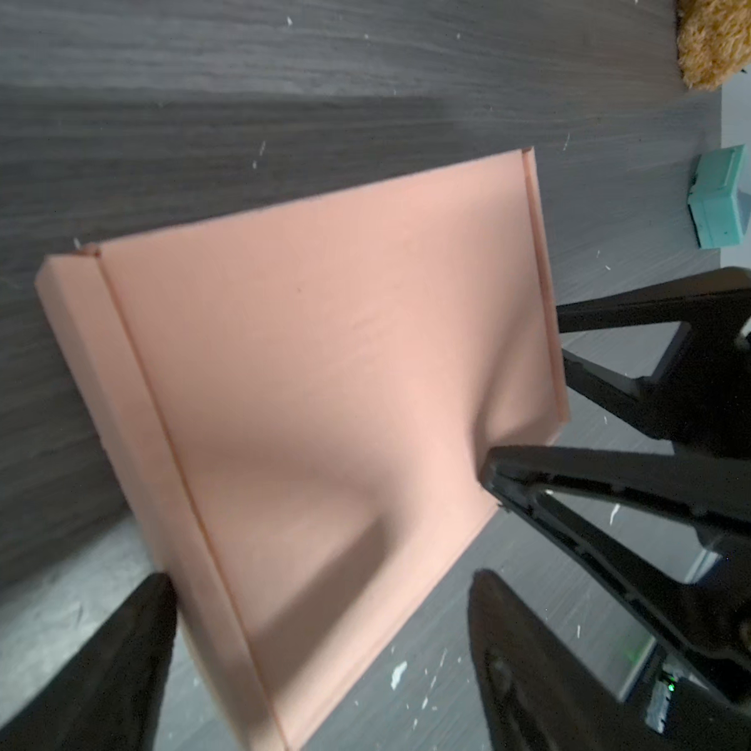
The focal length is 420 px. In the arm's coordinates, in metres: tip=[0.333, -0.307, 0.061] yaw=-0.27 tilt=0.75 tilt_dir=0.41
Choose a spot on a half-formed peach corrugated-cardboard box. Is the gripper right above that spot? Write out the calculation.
Half-formed peach corrugated-cardboard box: at (309, 350)
Spot straight below the gripper: (311, 599)
Gap right in the image ~ -0.001 m
Gap up in the image ~ 0.053 m
Image right, in the arm's axes = (cos(yaw), sin(yaw)) = (cos(-0.27), sin(-0.27)) = (0.964, -0.267)
Image up, in the arm's axes = (-sin(yaw), cos(yaw)) = (0.267, 0.964)
Move = gap right * image right + gap up * image up = -0.001 * (0.964, -0.267) + 0.053 * (0.267, 0.964) = (0.013, 0.051) m
Goal = tip + move = (0.333, -0.307) + (0.013, 0.051) = (0.346, -0.256) m
Length of the move = sqrt(0.013**2 + 0.051**2) = 0.053 m
Lined up (within 0.02 m)? 0.053 >= 0.02, so no
